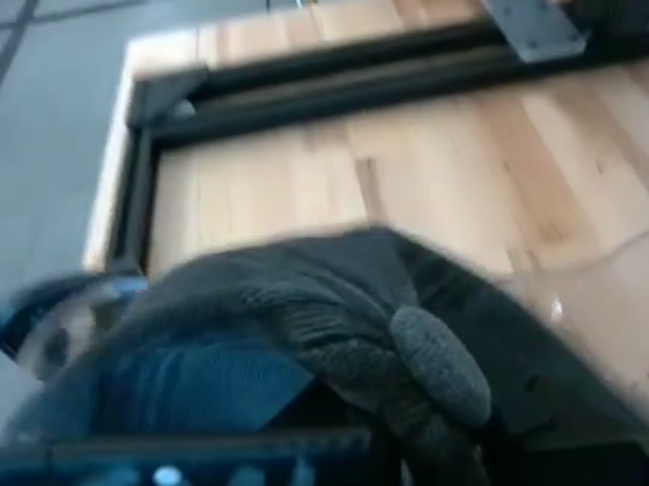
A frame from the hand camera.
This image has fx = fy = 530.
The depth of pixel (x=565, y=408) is 62 mm.
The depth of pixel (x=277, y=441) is 37 mm.
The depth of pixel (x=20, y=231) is 1603 mm.
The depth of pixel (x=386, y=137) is 379 mm.
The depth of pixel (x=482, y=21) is 415 mm.
